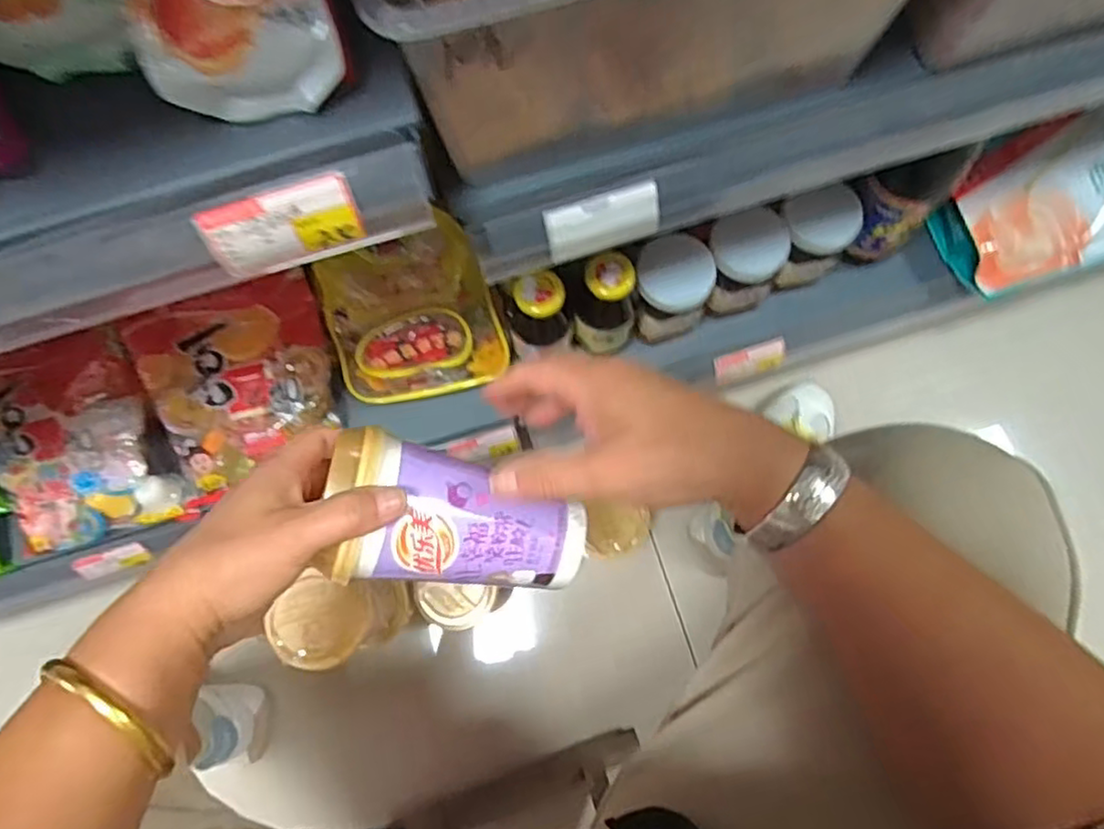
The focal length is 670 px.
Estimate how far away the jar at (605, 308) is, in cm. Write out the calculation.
Edge pixels: (607, 251), (603, 354)
Actual size ~ 9.4 cm
Size in pixels = sqrt((607 - 603)**2 + (354 - 251)**2) = 103 px
Distance = focal length * actual size / size in pixels = 670 * 9.4 / 103 = 61.1 cm
